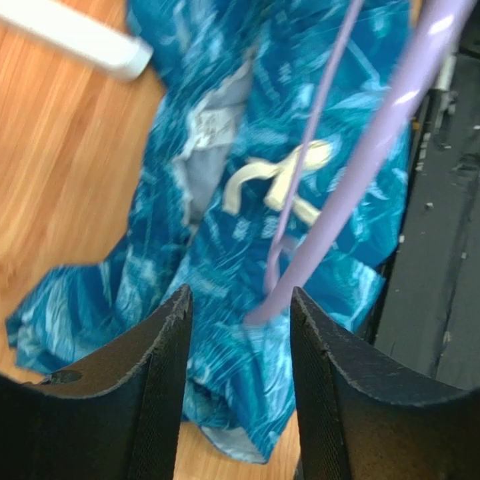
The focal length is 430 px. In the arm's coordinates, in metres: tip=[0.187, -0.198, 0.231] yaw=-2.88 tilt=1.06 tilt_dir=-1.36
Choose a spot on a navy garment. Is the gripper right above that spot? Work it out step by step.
Navy garment: pixel (241, 51)
Where the gripper would land: (221, 312)
Offset right in the picture ≈ 0.012 m
Offset up in the picture ≈ 0.200 m
Picture right, in the arm's axes = (cos(yaw), sin(yaw)) = (cos(-2.88), sin(-2.88)) = (-0.966, -0.259)
Picture up, in the arm's axes = (-sin(yaw), cos(yaw)) = (0.259, -0.966)
Move = offset right × picture right + offset up × picture up = 0.012 × (-0.966, -0.259) + 0.200 × (0.259, -0.966) = (0.040, -0.196) m
New position = tip + move = (0.187, -0.198) + (0.040, -0.196) = (0.227, -0.394) m
Length of the move = √(0.040² + (-0.196)²) = 0.200 m
Lined up (within 0.02 m)? 0.200 ≥ 0.02, so no
